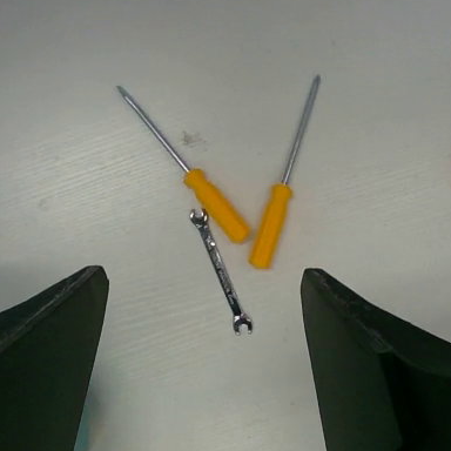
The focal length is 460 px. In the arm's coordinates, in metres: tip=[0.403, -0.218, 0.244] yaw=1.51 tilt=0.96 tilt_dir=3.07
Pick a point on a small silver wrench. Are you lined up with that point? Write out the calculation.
Small silver wrench: pixel (222, 270)
Where the gripper would land if it went straight down: (206, 265)
Gap right in the picture ≈ 0.012 m
Gap up in the picture ≈ -0.004 m
Picture right, in the arm's axes = (cos(yaw), sin(yaw)) = (cos(1.51), sin(1.51)) = (0.061, 0.998)
Picture up, in the arm's axes = (-sin(yaw), cos(yaw)) = (-0.998, 0.061)
Move = gap right * picture right + gap up * picture up = 0.012 * (0.061, 0.998) + (-0.004) * (-0.998, 0.061) = (0.005, 0.012) m
Goal = tip + move = (0.403, -0.218) + (0.005, 0.012) = (0.408, -0.206) m
Distance to move = sqrt(0.005^2 + 0.012^2) = 0.013 m
Lined up (within 0.02 m)? 0.013 < 0.02, so yes
